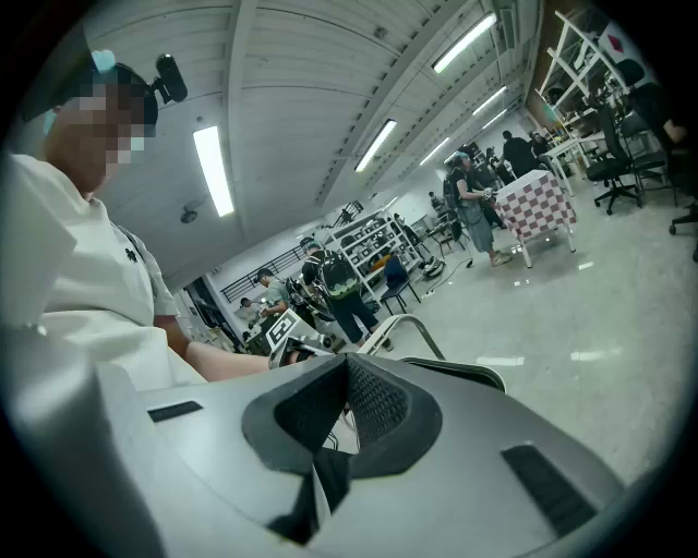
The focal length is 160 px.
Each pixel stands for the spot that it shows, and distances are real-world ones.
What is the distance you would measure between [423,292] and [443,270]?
0.607 meters

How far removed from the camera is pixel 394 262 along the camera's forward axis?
85.86 inches

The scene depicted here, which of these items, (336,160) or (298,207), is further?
(298,207)

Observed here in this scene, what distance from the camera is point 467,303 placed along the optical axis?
1.489m

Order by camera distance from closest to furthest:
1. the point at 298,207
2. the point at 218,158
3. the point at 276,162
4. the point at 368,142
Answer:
the point at 218,158, the point at 276,162, the point at 368,142, the point at 298,207

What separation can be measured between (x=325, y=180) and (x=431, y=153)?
3006 millimetres

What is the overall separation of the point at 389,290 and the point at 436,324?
0.831 meters

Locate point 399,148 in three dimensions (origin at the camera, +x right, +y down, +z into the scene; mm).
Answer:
(1109, -2913, 3084)

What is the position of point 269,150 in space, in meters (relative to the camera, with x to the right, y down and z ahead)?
(-0.967, -1.529, 1.581)

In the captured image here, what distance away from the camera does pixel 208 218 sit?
5.743 ft

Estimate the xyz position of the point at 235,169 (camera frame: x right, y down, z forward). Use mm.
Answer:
(-1148, -1081, 1272)

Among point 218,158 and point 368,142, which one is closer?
point 218,158

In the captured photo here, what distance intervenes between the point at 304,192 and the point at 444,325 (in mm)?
3044

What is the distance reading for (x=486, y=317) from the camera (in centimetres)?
114.0

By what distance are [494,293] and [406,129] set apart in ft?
11.185

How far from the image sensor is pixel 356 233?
3534 mm

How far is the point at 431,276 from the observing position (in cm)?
272.3

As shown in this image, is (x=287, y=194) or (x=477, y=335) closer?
(x=477, y=335)

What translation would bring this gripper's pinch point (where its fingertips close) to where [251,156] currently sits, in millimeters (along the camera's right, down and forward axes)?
(-1133, -1454, 1373)

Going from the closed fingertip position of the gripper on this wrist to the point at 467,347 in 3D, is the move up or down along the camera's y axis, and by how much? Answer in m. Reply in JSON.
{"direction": "down", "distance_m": 0.477}

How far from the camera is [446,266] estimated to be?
8.747 feet

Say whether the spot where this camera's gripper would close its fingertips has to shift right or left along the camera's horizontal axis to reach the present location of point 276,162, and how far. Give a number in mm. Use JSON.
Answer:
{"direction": "left", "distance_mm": 968}

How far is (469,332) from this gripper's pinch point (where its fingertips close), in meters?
1.498

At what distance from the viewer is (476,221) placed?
1.513 meters

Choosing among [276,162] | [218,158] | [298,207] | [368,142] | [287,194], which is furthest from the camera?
[298,207]

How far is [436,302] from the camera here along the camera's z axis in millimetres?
1924

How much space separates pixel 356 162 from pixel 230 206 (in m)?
2.233
